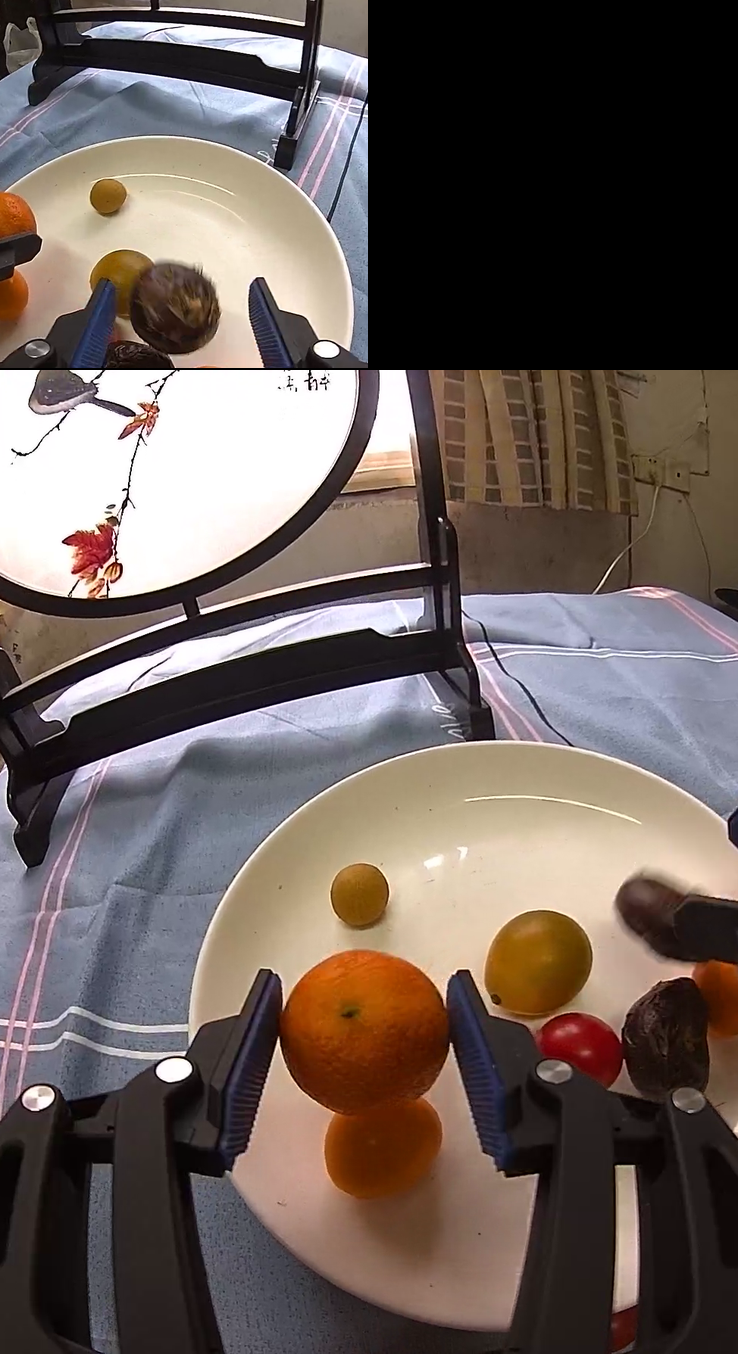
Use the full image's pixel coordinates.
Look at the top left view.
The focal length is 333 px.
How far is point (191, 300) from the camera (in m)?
0.14
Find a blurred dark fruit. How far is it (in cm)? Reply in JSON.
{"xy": [176, 308], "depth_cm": 13.6}
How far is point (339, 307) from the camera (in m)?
0.16
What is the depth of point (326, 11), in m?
0.78
